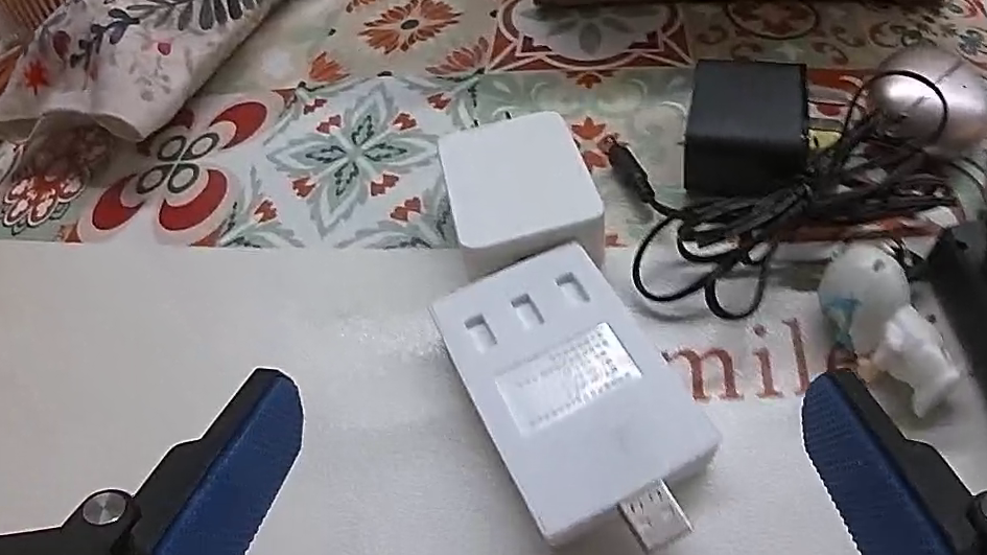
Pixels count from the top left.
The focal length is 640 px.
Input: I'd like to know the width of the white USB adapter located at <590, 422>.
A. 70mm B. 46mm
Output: B
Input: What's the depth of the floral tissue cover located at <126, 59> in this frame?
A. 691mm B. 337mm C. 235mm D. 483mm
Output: C
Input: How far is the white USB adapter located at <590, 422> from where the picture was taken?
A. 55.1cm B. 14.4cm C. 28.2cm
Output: B
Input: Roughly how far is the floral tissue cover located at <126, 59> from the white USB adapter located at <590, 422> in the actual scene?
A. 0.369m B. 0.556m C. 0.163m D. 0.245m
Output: D
